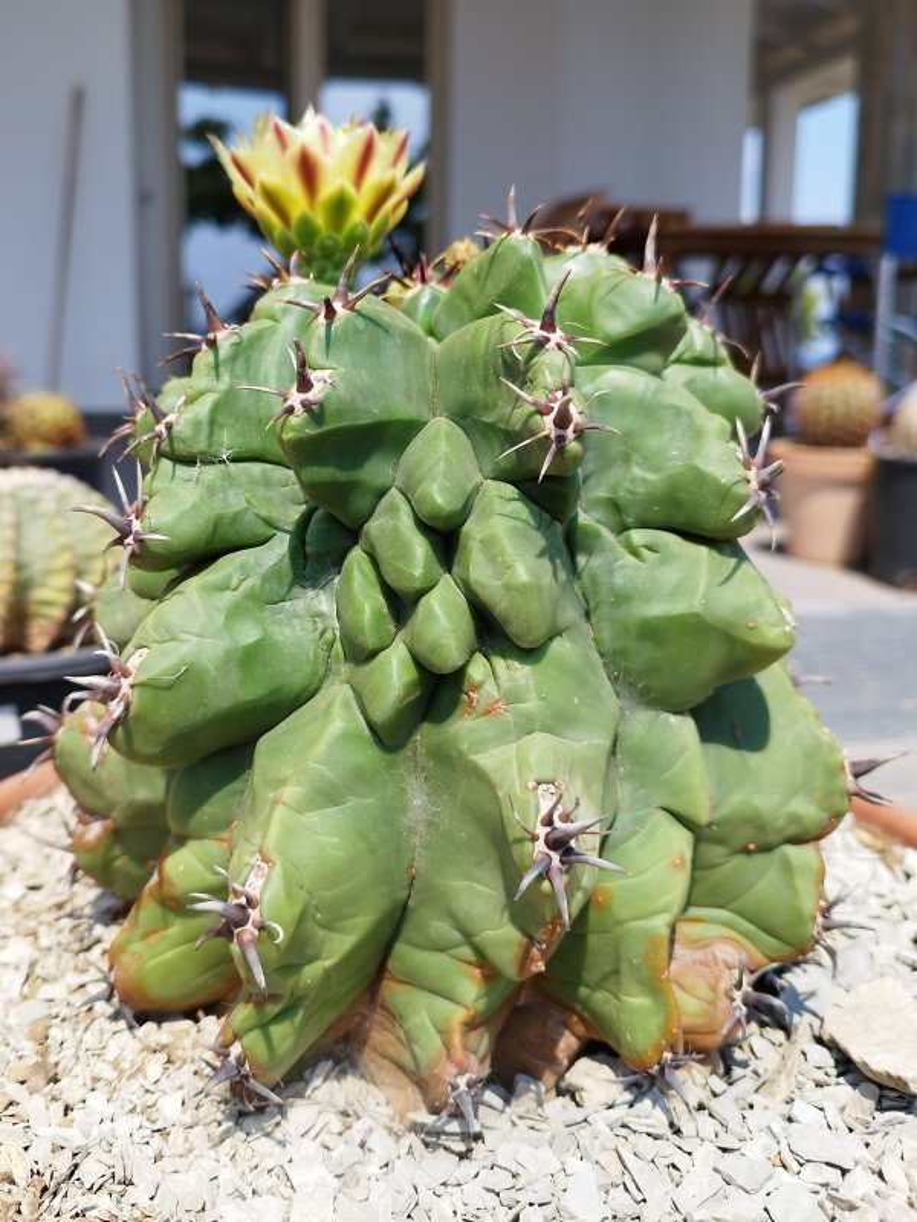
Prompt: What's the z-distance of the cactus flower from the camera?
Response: That's 37.6 centimetres.

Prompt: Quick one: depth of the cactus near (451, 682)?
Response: Roughly 33.1 centimetres from the viewpoint.

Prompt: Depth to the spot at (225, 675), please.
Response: It's about 33.3 centimetres away.

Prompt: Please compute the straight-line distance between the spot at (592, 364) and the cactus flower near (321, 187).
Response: I get 7.7 centimetres.

